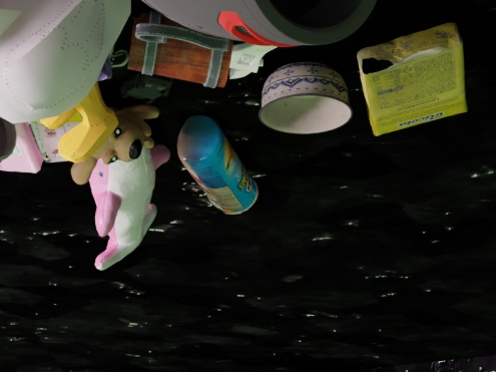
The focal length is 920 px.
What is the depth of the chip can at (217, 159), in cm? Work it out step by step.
Opposite edges: (185, 121), (244, 212)
True size parallel to the image plane ≈ 16.2 cm
Size in the image = √((244 - 185)² + (212 - 121)²) = 108 px
Distance = focal length · true size / size in the image = 920 · 16.2 / 108 = 138.0 cm
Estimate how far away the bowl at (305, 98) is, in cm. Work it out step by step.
Opposite edges: (259, 112), (352, 112)
True size parallel to the image plane ≈ 11.7 cm
Size in the image = 352 - 259 = 93 px
Distance = focal length · true size / size in the image = 920 · 11.7 / 93 = 115.7 cm
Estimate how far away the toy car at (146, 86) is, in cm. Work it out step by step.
Opposite edges: (122, 83), (169, 92)
True size parallel to the image plane ≈ 6.1 cm
Size in the image = √((169 - 122)² + (92 - 83)²) = 48 px
Distance = focal length · true size / size in the image = 920 · 6.1 / 48 = 116.9 cm
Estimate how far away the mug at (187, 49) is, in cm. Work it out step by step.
Opposite edges: (133, 38), (230, 57)
True size parallel to the image plane ≈ 11.1 cm
Size in the image = √((230 - 133)² + (57 - 38)²) = 99 px
Distance = focal length · true size / size in the image = 920 · 11.1 / 99 = 103.2 cm
